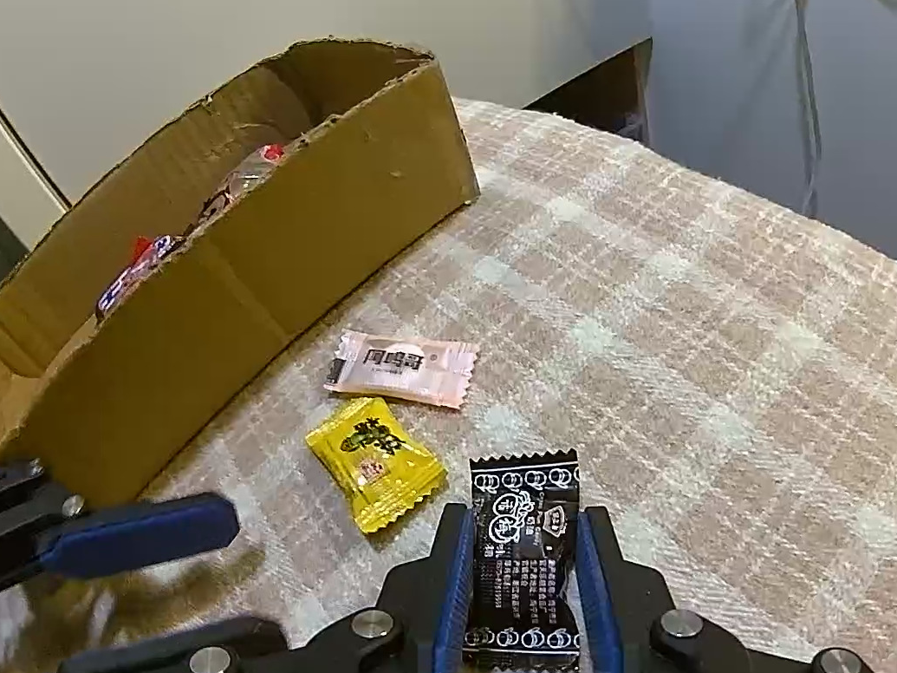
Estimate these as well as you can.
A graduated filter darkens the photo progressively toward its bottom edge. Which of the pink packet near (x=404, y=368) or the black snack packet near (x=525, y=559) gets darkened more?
the black snack packet

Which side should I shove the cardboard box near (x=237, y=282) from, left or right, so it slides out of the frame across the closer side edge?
right

